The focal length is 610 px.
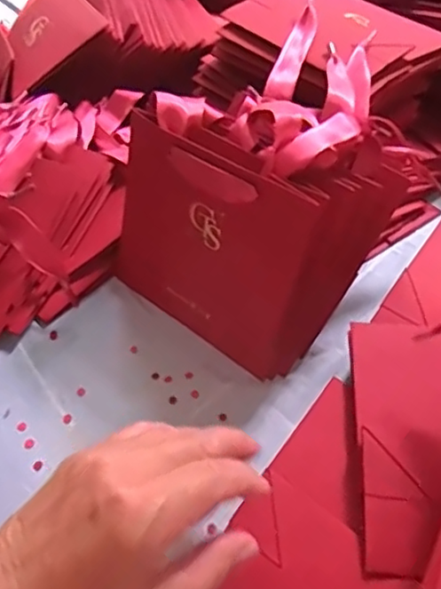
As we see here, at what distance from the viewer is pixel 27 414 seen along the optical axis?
38.9 centimetres

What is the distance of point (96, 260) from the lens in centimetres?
45.0

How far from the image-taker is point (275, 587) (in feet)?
1.039

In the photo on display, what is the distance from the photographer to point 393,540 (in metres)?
0.314

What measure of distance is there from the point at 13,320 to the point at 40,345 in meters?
0.025

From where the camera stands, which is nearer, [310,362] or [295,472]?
[295,472]

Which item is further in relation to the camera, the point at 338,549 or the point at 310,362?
the point at 310,362

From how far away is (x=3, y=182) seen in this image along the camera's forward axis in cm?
42.7

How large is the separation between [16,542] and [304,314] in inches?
8.27

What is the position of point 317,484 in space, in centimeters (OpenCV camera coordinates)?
(5.2, 10.1, 34.1)

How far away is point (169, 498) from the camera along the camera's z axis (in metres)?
0.249

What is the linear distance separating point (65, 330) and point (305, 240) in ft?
0.617

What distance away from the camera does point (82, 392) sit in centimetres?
39.9

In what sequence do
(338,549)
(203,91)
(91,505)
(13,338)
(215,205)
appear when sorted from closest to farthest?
(91,505) < (338,549) < (215,205) < (13,338) < (203,91)

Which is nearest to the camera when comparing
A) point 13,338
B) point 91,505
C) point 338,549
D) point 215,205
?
point 91,505

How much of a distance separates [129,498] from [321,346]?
0.712ft

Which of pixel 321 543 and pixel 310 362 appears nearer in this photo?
pixel 321 543

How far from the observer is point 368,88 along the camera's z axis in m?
0.413

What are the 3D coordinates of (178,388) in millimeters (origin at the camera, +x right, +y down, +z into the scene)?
(-27, 60, 406)

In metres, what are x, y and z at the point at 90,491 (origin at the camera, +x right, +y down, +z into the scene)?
(-0.051, 0.077, 0.249)

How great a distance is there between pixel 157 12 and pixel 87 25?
94 millimetres

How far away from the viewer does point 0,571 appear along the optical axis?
9.75 inches

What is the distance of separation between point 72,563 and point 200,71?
416 mm
